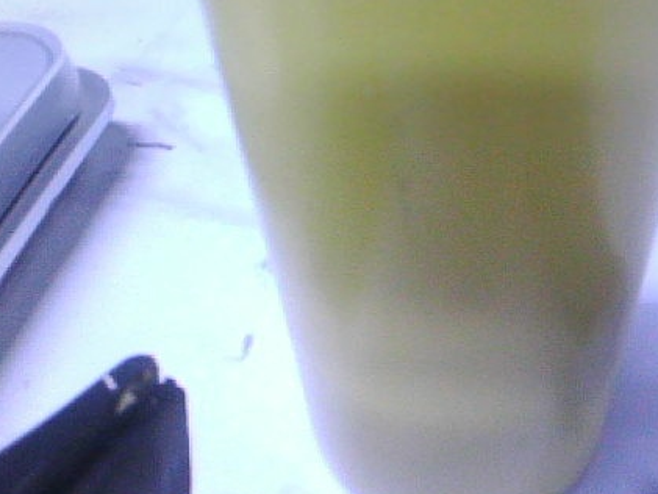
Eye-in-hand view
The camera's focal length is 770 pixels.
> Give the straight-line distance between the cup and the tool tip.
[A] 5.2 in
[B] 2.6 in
[B] 2.6 in
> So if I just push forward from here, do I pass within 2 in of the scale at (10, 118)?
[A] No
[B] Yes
[A] No
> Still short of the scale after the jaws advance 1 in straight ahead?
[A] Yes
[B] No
[A] Yes
